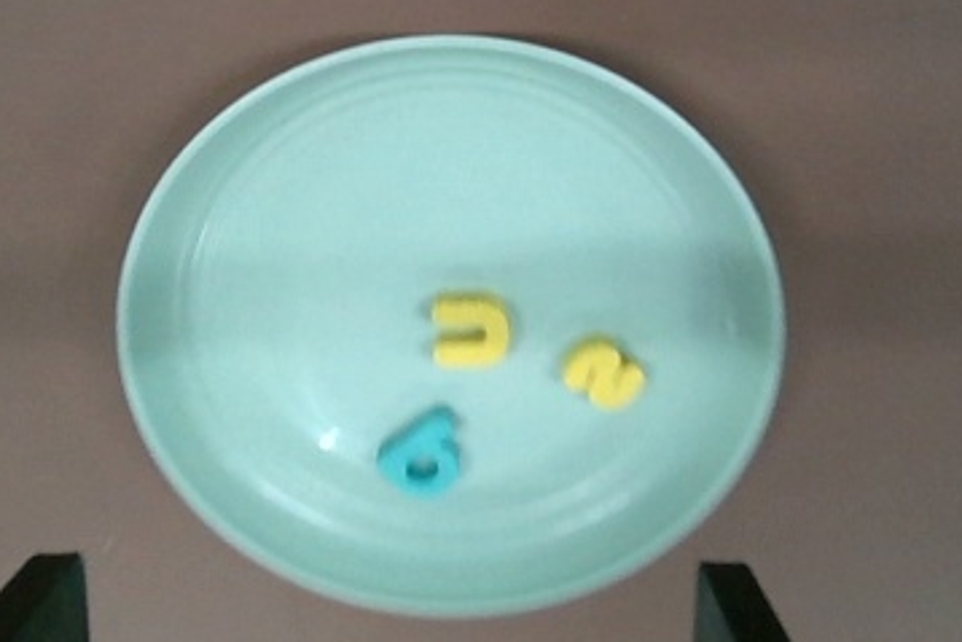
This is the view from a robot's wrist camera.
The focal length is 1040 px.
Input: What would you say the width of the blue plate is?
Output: 19.8 cm.
